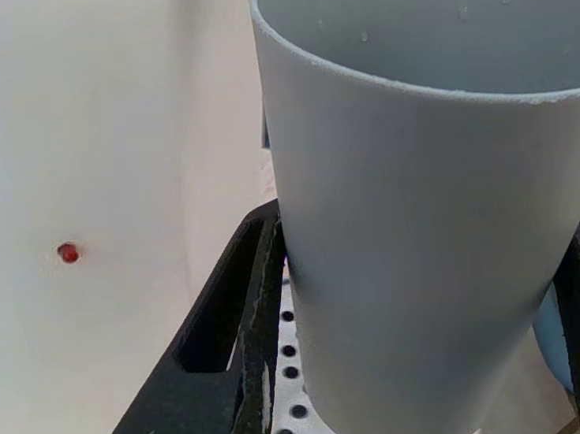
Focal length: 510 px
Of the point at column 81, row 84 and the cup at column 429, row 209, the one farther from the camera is the point at column 81, row 84.
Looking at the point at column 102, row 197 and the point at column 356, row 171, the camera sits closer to the point at column 356, row 171.
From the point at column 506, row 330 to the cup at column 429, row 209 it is 4.4 cm.
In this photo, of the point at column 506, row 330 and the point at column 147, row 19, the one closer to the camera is the point at column 506, row 330.
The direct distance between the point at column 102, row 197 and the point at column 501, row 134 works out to 15.9 cm.
